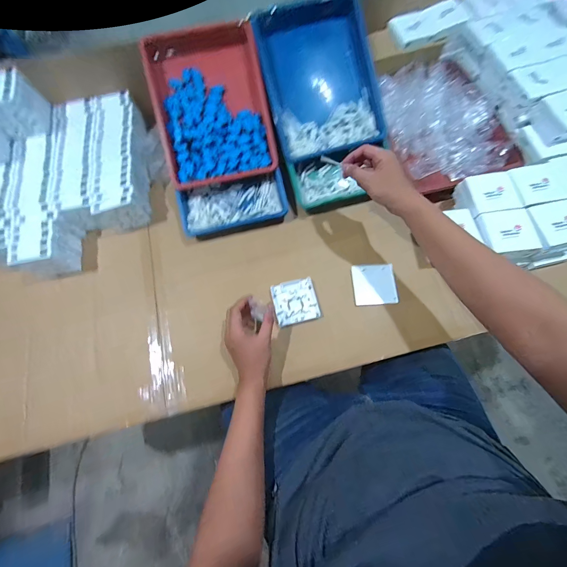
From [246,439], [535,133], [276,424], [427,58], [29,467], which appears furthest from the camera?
[29,467]

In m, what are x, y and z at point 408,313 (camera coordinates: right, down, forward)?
(0.256, 0.062, 0.557)

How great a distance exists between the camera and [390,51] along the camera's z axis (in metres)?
0.653

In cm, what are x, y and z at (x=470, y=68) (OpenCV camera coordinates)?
(45.2, -52.2, 65.9)

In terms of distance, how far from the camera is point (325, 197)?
627 mm

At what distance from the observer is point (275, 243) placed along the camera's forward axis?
632mm

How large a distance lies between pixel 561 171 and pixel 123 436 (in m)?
1.633

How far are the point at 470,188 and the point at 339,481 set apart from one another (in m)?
0.578

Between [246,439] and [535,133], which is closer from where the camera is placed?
[246,439]

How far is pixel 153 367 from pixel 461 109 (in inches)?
34.89

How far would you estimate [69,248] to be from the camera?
1.982ft

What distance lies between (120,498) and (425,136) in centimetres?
164.7

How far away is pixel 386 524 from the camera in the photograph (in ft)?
0.866

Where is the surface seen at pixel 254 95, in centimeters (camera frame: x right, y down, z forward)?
(-6.4, -42.2, 61.0)

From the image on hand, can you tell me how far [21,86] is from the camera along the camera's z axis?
0.579m

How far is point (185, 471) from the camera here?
114.4 centimetres

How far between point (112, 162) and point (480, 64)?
0.890m

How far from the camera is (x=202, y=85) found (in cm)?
61.0

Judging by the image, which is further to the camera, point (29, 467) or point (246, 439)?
point (29, 467)

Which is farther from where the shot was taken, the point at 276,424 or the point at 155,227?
the point at 155,227

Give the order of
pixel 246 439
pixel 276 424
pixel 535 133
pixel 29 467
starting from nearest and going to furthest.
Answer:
pixel 246 439 < pixel 276 424 < pixel 535 133 < pixel 29 467

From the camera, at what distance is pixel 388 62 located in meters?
0.644

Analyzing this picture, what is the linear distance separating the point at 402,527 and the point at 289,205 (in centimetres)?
56.6
